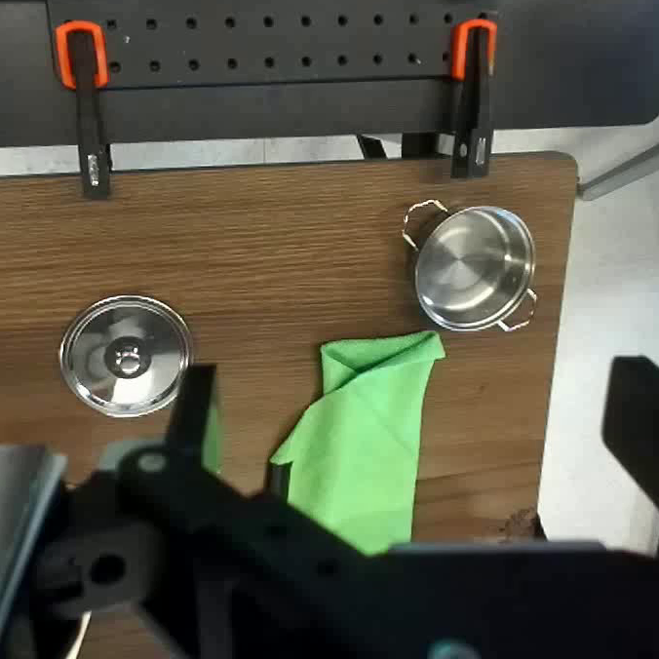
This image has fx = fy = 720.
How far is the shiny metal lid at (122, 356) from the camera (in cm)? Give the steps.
Actual span ≈ 9.5 cm
Endpoints: (100, 410), (148, 297)
Apparent span = √((148 - 100)² + (410 - 297)²) = 123 px
Depth = focal length · actual span / apparent span = 720 · 9.5 / 123 = 55.6 cm
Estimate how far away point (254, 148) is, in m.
1.079
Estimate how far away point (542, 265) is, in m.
0.572
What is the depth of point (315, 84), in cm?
48.9
